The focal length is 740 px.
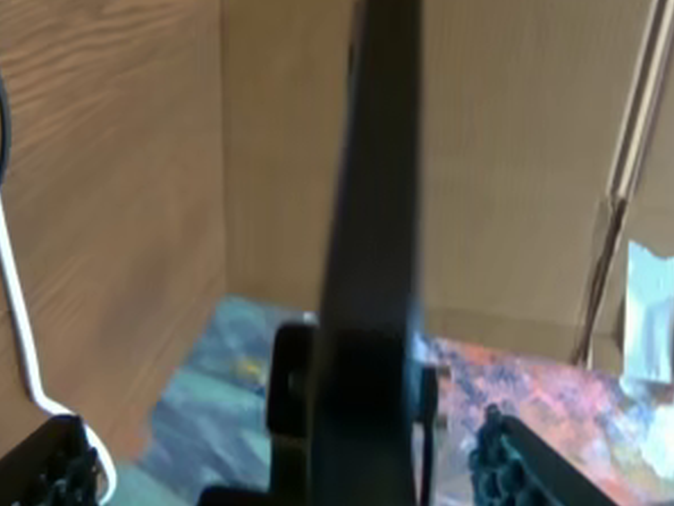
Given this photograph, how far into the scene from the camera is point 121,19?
1.849ft

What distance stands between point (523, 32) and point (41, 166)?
0.480 metres

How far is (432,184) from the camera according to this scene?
0.830 meters

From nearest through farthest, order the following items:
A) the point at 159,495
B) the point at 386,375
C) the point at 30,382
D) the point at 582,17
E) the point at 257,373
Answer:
the point at 386,375 < the point at 30,382 < the point at 582,17 < the point at 257,373 < the point at 159,495

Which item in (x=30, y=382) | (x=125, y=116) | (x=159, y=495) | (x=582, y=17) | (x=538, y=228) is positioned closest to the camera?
(x=30, y=382)

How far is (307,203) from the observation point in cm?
87.2

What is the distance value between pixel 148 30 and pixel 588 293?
56.0 centimetres

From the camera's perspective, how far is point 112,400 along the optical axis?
668 mm

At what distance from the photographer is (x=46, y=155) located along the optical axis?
19.54 inches

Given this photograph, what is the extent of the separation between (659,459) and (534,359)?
206 mm

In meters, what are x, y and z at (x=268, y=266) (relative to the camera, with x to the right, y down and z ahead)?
(-0.087, 0.016, 0.930)

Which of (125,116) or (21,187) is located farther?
(125,116)

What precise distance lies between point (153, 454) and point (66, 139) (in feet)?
2.480

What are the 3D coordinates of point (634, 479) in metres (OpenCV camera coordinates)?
(0.373, 0.285, 0.995)

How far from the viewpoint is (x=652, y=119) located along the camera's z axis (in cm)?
75.1

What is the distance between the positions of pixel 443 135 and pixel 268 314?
34.0 cm

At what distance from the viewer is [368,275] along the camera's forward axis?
7.2 cm

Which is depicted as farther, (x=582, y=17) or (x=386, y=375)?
(x=582, y=17)

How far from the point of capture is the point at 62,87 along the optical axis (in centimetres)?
50.0

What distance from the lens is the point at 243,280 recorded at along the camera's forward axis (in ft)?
3.110

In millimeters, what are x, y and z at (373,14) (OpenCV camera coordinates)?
(4, -29, 88)

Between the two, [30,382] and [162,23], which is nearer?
[30,382]

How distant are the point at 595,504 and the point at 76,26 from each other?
51.2 cm
